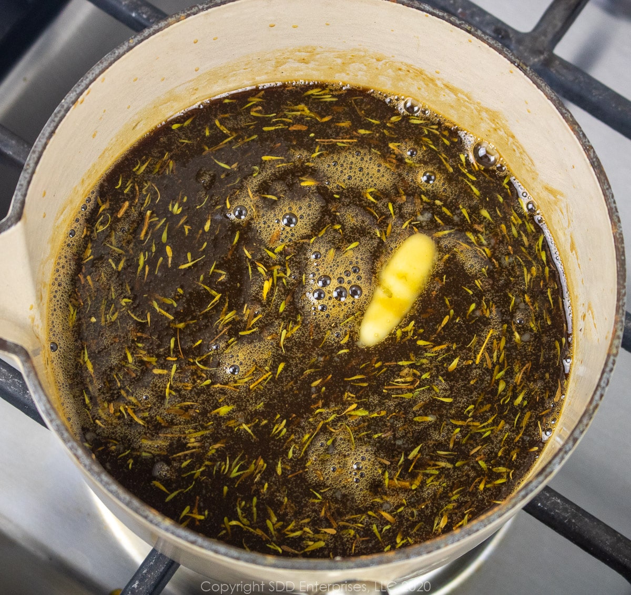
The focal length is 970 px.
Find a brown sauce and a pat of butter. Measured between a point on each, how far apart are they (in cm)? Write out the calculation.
Brown sauce: at (280, 322), depth ≈ 25.8 cm
Pat of butter: at (398, 287), depth ≈ 26.3 cm
Gap across the image ≈ 3.3 cm
Depth gap = 26.3 − 25.8 = 0.5 cm
Total distance = √(gap across the image² + depth gap²) = √(3.3² + 0.5²) = 3.3 cm
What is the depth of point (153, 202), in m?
0.266
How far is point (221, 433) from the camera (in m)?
0.249
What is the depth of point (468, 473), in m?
0.250
